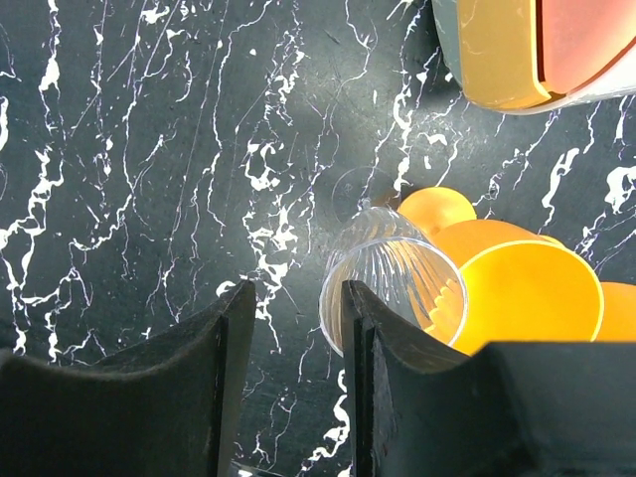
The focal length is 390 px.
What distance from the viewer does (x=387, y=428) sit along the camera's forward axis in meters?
0.063

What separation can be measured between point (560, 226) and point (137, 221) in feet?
1.232

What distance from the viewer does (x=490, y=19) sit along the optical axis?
0.175 m

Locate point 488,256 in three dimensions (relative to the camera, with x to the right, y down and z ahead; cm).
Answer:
(11.4, 1.0, 26.2)

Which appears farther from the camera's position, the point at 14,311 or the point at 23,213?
the point at 14,311

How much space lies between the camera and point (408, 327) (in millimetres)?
95

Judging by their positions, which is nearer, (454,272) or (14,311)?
(454,272)

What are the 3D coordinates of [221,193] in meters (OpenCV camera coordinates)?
(-0.085, -0.043, 0.341)

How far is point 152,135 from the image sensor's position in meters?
0.328

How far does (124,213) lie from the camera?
1.150ft

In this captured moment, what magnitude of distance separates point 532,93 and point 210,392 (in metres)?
0.158

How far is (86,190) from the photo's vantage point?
0.346m

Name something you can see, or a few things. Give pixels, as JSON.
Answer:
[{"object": "clear glass", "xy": [397, 283]}]

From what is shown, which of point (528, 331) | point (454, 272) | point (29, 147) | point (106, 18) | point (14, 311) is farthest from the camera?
point (14, 311)

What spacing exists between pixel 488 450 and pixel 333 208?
309 mm

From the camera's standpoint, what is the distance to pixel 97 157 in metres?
0.336

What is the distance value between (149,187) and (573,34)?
1.043 ft

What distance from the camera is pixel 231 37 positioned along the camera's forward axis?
0.303 meters
